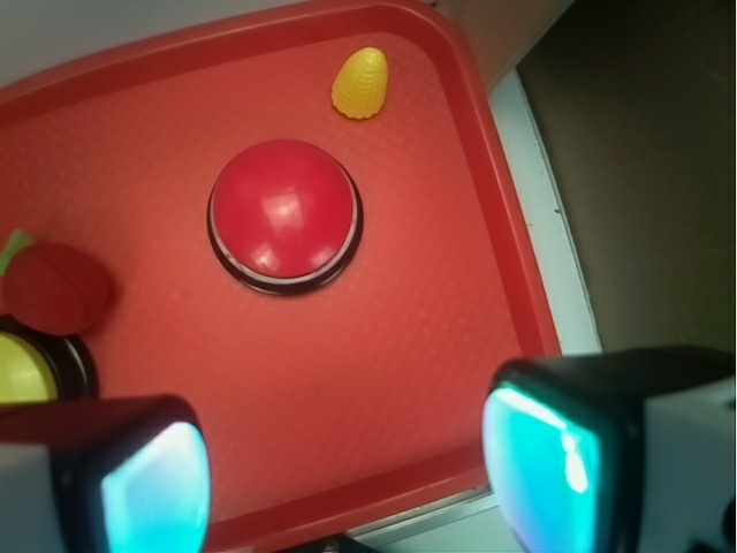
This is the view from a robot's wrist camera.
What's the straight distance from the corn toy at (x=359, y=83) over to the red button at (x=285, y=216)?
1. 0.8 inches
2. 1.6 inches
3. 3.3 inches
3
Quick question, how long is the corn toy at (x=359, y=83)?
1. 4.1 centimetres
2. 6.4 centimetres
1
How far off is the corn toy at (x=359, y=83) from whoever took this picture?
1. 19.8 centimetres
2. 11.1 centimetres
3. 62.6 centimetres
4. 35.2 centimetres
1
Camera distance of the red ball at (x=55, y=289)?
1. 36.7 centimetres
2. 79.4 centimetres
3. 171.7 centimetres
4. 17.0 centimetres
4
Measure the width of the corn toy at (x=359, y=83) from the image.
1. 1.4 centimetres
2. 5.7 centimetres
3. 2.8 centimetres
3
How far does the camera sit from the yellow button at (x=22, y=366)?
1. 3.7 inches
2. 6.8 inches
2
